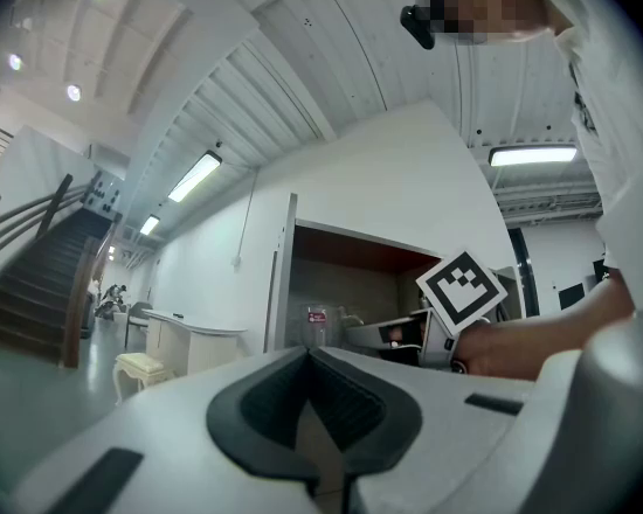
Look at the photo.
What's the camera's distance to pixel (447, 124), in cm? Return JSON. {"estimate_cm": 100.7}
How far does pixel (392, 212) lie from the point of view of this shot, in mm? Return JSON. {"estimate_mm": 1017}
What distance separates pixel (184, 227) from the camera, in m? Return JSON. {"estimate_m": 2.870}
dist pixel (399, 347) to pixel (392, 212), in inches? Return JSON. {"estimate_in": 38.7}
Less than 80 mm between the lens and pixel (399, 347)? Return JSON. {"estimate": false}
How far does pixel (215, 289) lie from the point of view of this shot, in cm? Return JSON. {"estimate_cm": 163.3}
